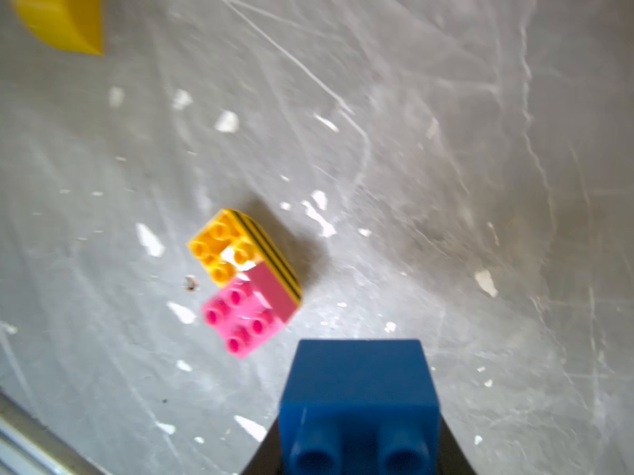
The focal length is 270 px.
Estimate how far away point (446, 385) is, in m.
0.163
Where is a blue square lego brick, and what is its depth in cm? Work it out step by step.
Position in the image: (360, 418)
Endpoints: (280, 407), (439, 407)
Size in the image = 439 − 280 = 159 px
Real size ≈ 3.5 cm
Depth = focal length × real size / size in the image = 270 × 3.5 / 159 = 5.9 cm
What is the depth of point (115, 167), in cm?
17.1
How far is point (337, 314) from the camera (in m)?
0.165
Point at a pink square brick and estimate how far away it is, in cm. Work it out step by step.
Position in the image: (252, 307)
Endpoints: (228, 283), (270, 337)
Size in the image = √((270 − 228)² + (337 − 283)²) = 68 px
Real size ≈ 3.2 cm
Depth = focal length × real size / size in the image = 270 × 3.2 / 68 = 12.7 cm
